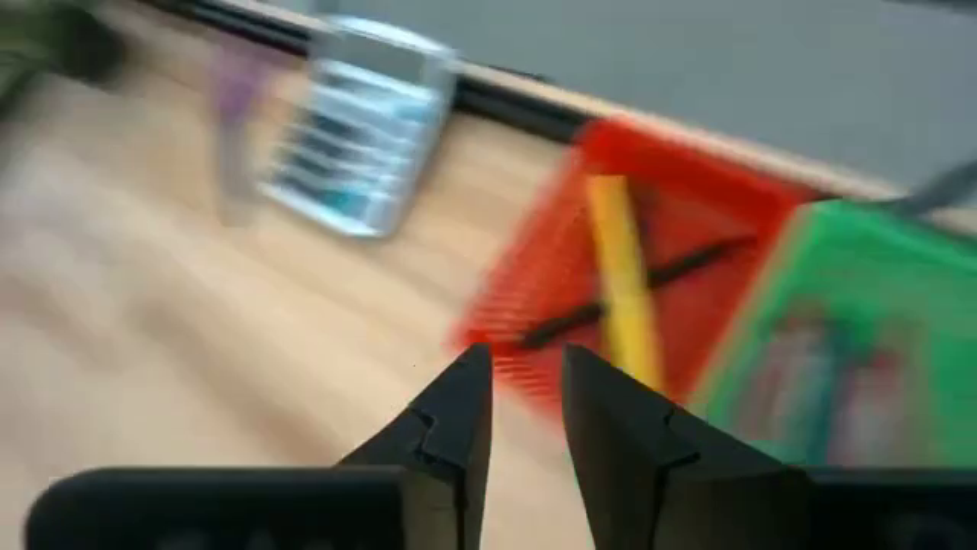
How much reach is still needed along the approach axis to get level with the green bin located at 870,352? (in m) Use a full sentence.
The axial distance from the jaws to the green bin located at 870,352 is 0.124m.
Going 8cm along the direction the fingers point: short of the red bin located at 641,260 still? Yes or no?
Yes
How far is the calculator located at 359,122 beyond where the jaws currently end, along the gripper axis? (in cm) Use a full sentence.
Only counting the approach direction, the calculator located at 359,122 is forward of the fingertip plane by 29.0cm.
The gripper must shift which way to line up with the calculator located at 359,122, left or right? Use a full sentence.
To grasp the calculator located at 359,122, the jaws have to slide left.
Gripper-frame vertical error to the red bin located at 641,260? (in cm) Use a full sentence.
The up/down move of the end effector in its own frame that lines it up with the red bin located at 641,260 is 3.5cm down.
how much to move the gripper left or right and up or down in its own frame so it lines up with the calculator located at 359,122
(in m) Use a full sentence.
The in-plane displacement from the gripper axis to the calculator located at 359,122 amounts to 0.105m left and 0.035m up.
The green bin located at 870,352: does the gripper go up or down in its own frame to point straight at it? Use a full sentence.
In gripper coordinates, the vertical direction toward the green bin located at 870,352 is down.
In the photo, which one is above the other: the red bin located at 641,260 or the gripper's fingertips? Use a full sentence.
In the photo, the red bin located at 641,260 is above the gripper's fingertips.
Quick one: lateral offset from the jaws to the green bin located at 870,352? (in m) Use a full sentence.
I need to move sideways to line up with the green bin located at 870,352, and the move is 0.185m right.
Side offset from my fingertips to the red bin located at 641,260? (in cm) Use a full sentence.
The left-right offset of the red bin located at 641,260 with respect to the end effector is 8.0cm right.
